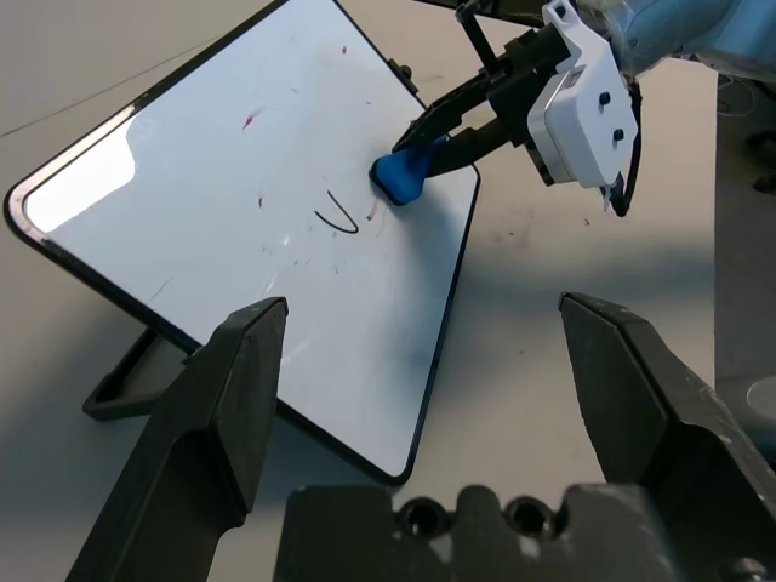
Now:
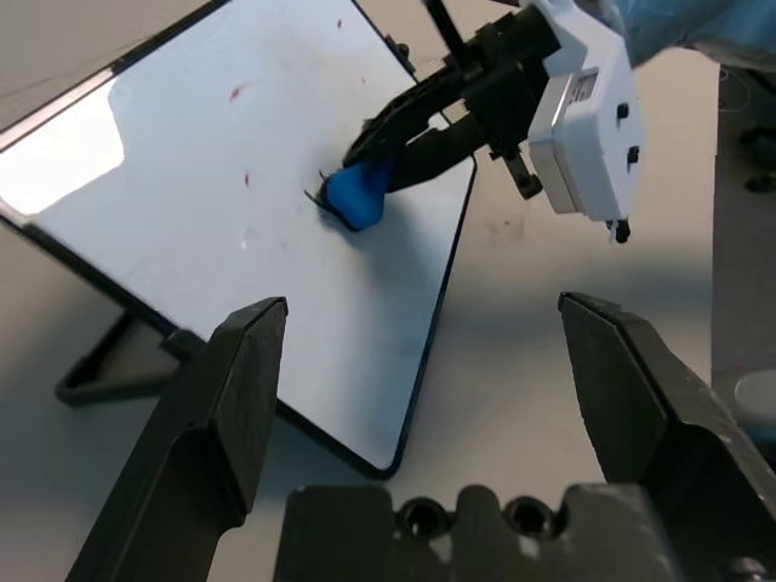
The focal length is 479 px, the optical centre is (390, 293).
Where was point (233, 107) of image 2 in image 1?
[246, 133]
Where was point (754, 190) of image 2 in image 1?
[762, 191]
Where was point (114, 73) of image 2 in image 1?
[137, 108]
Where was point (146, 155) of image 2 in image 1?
[168, 182]
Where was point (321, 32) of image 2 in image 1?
[328, 57]
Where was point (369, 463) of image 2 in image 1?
[380, 469]
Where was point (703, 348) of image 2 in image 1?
[706, 348]
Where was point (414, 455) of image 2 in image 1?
[426, 461]
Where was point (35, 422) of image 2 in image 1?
[66, 435]
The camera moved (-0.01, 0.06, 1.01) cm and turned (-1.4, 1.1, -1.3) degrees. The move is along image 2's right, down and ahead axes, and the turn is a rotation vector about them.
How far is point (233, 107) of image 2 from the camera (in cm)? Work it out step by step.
Match in image 1: (246, 133)
Lens distortion: small
Corrected for the turn = (246, 133) rotated by (1.4, -1.1, 1.3) degrees = (238, 115)
Disparity in y = 115 - 107 = 8 px, too small to triangulate
Depth by eye: about 22.4 cm
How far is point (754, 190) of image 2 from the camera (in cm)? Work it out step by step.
Match in image 1: (762, 191)
Lens distortion: small
Corrected for the turn = (762, 191) rotated by (1.4, -1.1, 1.3) degrees = (752, 189)
Disparity in x = 752 - 754 = -2 px, too small to triangulate
Depth by eye: about 190.7 cm
